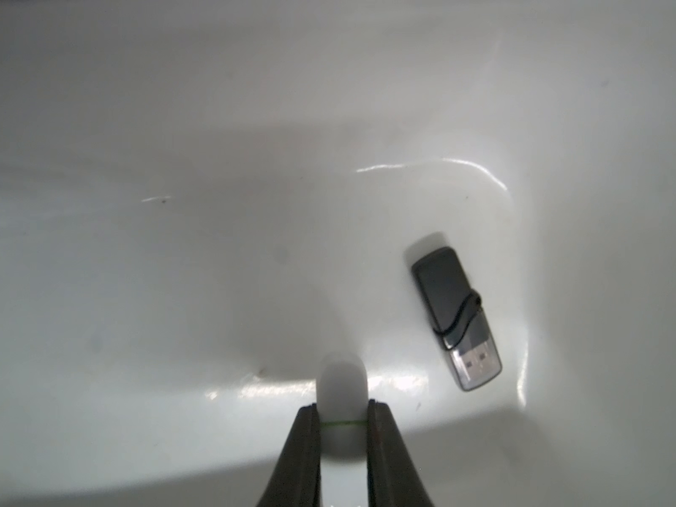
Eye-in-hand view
Estimate how far from the lens the point at pixel 104,264 is. In inches, please. Reply in plain English.
=> Looks like 3.6 inches.
the depth at the point at 93,422 in inches? Reply in plain English.
=> The camera is 4.0 inches from the point at 93,422.
Could you estimate how far the black flash drive at pixel 453,308 is from the camera in inches? Reply in plain English.
=> Roughly 4.3 inches.
Tell me how far into the scene the point at 296,372 sits, measured from the camera. In inches, please. Reply in plain English.
=> I'd estimate 4.3 inches.
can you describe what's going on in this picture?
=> a dark usb stick with its metal plug showing lies to the right of centre. the dark fingers of a gripper reach in from the bottom edge, with a pale rounded shape crossed by a thin green line between them. the rest of the view is mostly empty, with some bright reflections and soft shadows.
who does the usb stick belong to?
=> i can't tell who owns it from a photo.
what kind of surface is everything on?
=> it's a smooth, shiny, whitish-grey surface with a few small marks.
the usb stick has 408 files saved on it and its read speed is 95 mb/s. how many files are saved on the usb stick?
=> it has 408 files saved on it.
